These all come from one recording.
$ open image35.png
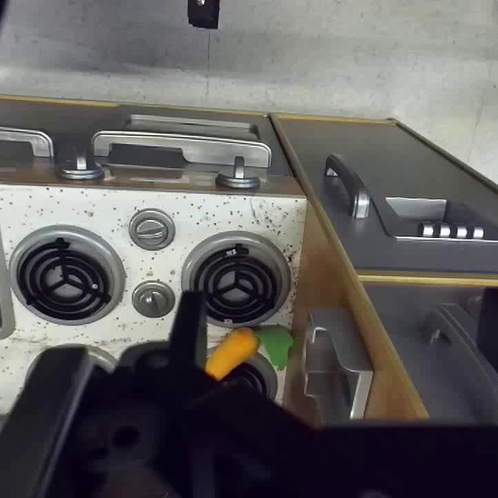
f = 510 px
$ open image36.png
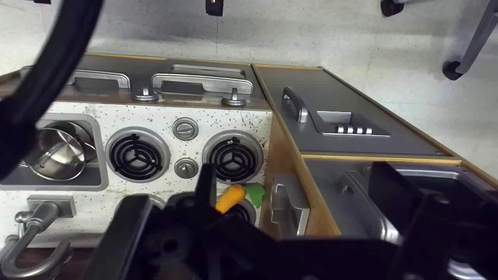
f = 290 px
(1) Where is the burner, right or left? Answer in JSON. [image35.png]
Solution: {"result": "left"}
